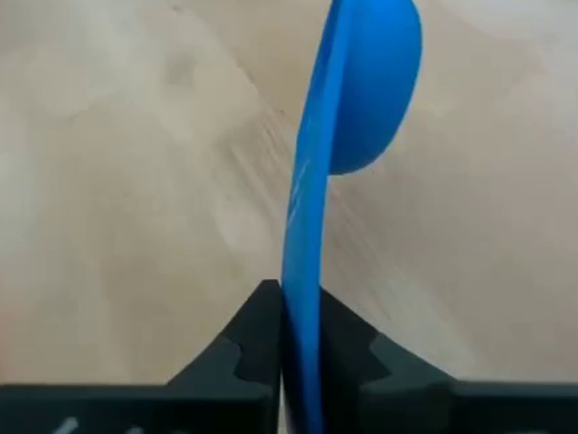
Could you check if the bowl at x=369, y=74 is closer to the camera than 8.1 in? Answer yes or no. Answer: yes
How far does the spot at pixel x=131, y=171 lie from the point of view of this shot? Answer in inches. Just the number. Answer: 7
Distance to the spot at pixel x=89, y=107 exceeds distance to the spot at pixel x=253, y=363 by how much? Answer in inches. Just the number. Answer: 6
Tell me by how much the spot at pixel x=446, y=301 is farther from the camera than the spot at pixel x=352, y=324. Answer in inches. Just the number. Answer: 2
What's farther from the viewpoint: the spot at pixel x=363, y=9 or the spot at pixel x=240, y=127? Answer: spot at pixel x=240, y=127
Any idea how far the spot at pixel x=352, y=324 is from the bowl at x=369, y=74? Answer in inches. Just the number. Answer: 2
